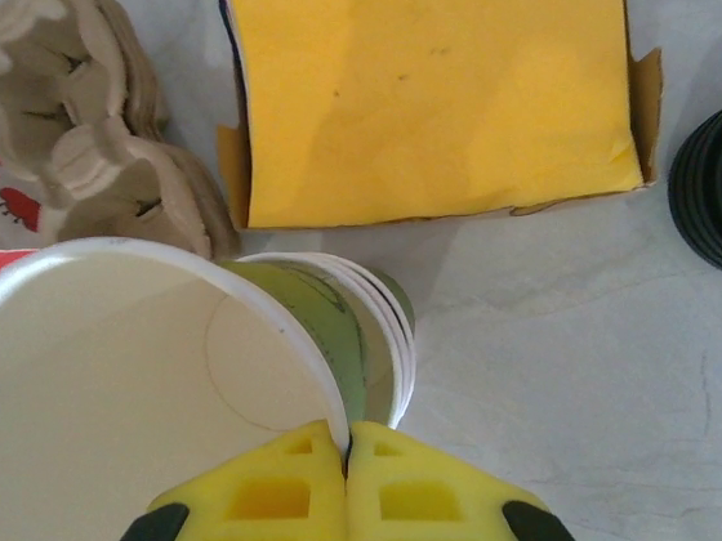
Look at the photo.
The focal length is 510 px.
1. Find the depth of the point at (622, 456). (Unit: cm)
29.1 cm
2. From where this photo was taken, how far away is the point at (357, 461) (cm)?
7.5 cm
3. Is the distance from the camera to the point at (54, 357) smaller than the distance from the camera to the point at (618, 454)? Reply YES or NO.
YES
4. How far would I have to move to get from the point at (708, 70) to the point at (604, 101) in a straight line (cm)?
7.5 cm
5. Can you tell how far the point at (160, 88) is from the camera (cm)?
33.9 cm
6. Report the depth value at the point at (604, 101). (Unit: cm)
24.3 cm
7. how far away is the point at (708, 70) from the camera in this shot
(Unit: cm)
26.9 cm
